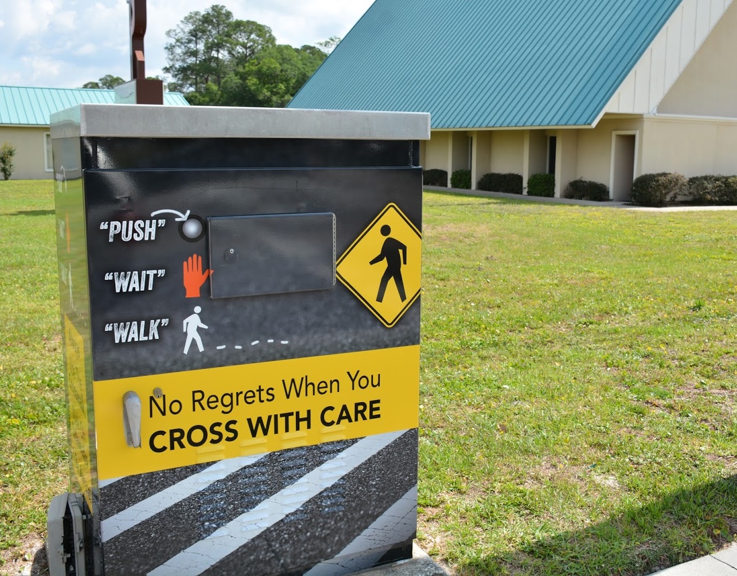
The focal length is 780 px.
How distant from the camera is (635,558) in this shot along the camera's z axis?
346 cm

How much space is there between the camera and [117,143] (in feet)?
7.93

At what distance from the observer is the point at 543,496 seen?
4.00m

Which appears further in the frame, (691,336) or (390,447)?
(691,336)

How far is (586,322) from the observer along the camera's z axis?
7738 millimetres

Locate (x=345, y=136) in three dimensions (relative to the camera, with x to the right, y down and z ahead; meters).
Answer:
(-0.08, -0.54, 2.76)

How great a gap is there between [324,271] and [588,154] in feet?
79.2

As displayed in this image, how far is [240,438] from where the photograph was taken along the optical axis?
2744 mm

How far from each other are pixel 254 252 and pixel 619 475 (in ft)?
8.68

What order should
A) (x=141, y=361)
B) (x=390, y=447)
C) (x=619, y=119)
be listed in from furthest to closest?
1. (x=619, y=119)
2. (x=390, y=447)
3. (x=141, y=361)

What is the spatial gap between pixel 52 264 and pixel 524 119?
1732 centimetres

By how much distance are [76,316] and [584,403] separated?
370 cm

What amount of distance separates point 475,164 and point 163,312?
90.4 ft

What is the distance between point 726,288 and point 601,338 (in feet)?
10.1

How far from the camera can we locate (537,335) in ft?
23.6

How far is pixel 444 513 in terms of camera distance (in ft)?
12.6

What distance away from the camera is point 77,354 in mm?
2848

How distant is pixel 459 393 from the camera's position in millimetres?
5570

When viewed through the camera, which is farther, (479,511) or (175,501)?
(479,511)

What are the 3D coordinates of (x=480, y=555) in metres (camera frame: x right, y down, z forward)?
(0.50, 1.19, 3.47)

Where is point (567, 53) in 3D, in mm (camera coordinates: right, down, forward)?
(6471, -7636, 25266)

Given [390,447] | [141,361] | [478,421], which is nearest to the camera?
[141,361]

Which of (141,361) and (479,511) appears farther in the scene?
(479,511)
